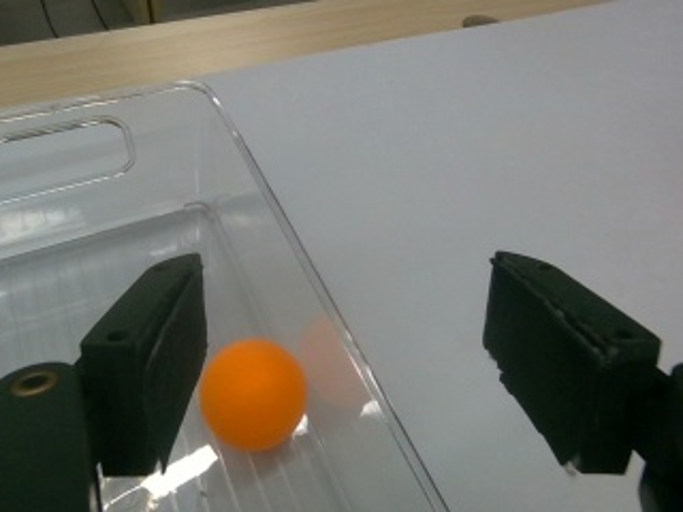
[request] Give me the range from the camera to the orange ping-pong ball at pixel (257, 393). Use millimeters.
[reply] About 160 millimeters.
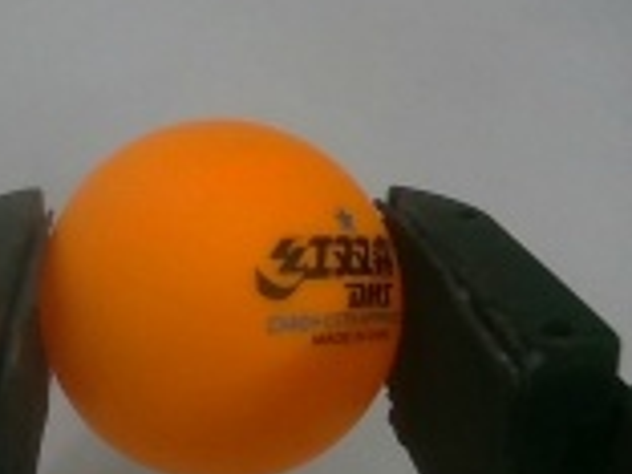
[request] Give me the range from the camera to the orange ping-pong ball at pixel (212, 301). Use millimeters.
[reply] About 70 millimeters.
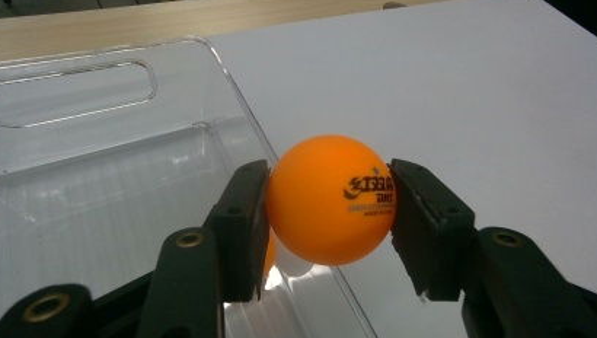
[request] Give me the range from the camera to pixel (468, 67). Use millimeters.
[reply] About 358 millimeters.
